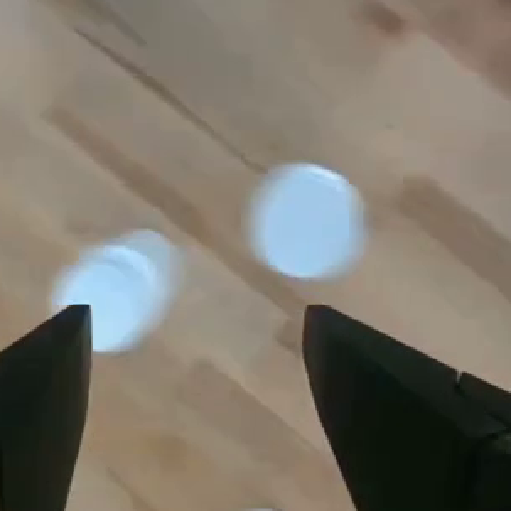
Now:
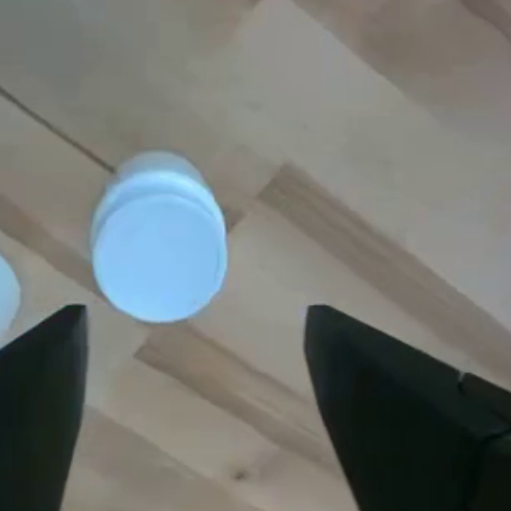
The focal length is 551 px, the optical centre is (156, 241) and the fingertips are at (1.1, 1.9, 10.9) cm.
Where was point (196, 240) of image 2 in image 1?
[334, 221]
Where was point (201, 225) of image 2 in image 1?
[341, 202]
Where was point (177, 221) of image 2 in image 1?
[321, 202]
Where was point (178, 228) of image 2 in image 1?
[322, 204]
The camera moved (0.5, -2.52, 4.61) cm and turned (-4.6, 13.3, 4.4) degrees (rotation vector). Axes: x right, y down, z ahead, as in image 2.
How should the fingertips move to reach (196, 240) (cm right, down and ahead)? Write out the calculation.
In image 1: (334, 221)
Lens distortion: small
Without the rotation = (334, 221) rotated by (4.6, -13.3, -4.4) degrees = (198, 170)
Disparity in y = 170 - 240 = -70 px
Pixels from centre = 170 - 241 = -71 px
Depth = (focal length · move down - pixels from centre · move ahead) / disparity = (551 · (-2.52) - (-71) · 4.61) / (-70) = (-1388.52 - (-327.31)) / (-70) = -1061.21 / (-70) = 15.2 cm
Right of the camera = (x - centre x) · depth / focal length = (196 - 156) · 15.2 / 551 = 1.1 cm
Down from the camera = (y - centre y) · depth / focal length = (240 - 241) · 15.2 / 551 = 0.0 cm
From the fingertips = (right, down, depth) - fingertips = (1.1, 0.0, 15.2) - (1.1, 1.9, 10.9) = (0.0, -1.9, 4.3) cm
Would the fingertips close on that exact spot? no
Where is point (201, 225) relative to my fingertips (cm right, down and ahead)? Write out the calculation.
In image 1: (341, 202)
Lens distortion: small
Without the rotation = (341, 202) rotated by (4.6, -13.3, -4.4) degrees = (203, 151)
Disparity in y = 151 - 225 = -74 px
Pixels from centre = 151 - 241 = -90 px
Depth = (focal length · move down - pixels from centre · move ahead) / disparity = (551 · (-2.52) - (-90) · 4.61) / (-74) = (-1388.52 - (-414.9)) / (-74) = -973.62 / (-74) = 13.2 cm
Right of the camera = (x - centre x) · depth / focal length = (201 - 156) · 13.2 / 551 = 1.1 cm
Down from the camera = (y - centre y) · depth / focal length = (225 - 241) · 13.2 / 551 = -0.4 cm
From the fingertips = (right, down, depth) - fingertips = (1.1, -0.4, 13.2) - (1.1, 1.9, 10.9) = (0.0, -2.3, 2.3) cm
Would the fingertips close on that exact spot? no
